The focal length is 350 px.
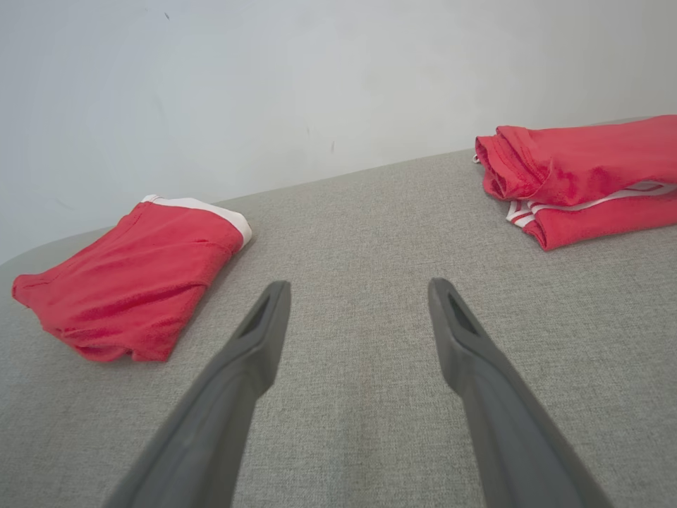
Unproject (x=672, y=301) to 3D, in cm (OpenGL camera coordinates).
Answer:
(18.0, -2.5, -16.6)

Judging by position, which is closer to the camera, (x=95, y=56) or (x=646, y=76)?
(x=646, y=76)

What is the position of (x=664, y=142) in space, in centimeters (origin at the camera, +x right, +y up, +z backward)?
(25.5, 8.9, -24.9)

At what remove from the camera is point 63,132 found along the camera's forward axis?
676 millimetres

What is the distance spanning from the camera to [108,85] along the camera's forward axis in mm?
626

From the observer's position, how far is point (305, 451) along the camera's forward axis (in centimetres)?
16.2

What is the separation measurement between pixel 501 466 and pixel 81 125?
2.699 feet

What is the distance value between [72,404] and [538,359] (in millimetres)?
282

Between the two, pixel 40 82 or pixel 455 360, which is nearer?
pixel 455 360

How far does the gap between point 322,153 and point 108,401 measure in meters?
0.509

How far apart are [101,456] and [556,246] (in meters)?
0.299

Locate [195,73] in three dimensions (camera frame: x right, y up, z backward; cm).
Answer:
(-22.8, 29.1, -59.8)

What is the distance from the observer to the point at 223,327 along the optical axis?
0.247m

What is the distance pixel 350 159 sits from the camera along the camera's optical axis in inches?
24.97

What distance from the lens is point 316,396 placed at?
18.4 cm

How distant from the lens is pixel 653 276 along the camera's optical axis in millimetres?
182

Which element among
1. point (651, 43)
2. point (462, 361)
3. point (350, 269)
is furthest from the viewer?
point (651, 43)

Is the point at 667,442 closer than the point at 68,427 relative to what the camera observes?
Yes

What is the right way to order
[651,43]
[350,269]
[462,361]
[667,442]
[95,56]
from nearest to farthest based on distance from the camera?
[462,361] → [667,442] → [350,269] → [651,43] → [95,56]

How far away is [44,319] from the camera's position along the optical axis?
249 mm

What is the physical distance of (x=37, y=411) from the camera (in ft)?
0.754

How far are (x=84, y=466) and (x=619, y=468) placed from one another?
0.263 meters

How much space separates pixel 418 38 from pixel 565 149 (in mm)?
357
